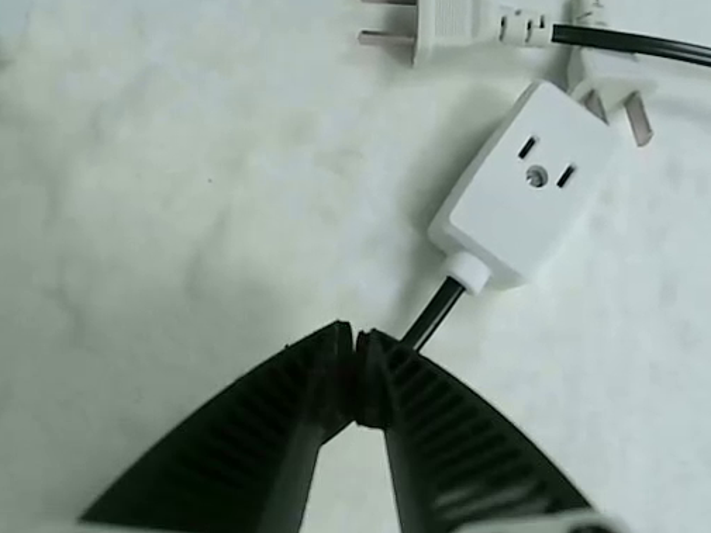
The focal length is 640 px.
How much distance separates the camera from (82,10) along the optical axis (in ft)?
0.57

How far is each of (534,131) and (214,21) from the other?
0.09 m

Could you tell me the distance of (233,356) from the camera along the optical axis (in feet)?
0.53

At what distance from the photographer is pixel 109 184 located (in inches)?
6.51

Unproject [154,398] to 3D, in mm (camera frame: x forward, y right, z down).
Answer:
(157, -49, 32)

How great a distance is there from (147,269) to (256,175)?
37 mm

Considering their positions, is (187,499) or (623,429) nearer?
(187,499)

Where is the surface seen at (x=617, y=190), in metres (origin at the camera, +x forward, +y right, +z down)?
(0.184, 0.076, -0.022)

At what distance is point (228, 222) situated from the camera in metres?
0.17

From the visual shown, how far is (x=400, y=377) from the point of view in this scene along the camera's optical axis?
11.7 cm

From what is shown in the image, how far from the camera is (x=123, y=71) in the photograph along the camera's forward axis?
17.1 cm

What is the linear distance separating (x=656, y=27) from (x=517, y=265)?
0.10 metres

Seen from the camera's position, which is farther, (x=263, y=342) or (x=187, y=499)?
(x=263, y=342)

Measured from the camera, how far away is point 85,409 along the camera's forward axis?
15.5 cm

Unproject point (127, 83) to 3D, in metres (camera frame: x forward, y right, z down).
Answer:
(0.170, -0.060, -0.048)

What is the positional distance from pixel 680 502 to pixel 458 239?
3.67 inches

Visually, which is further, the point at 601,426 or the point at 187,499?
the point at 601,426

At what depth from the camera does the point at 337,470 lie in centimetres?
16.0

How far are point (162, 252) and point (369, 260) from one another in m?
0.05

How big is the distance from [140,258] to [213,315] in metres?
0.02

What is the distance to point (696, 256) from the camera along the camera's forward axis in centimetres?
18.4
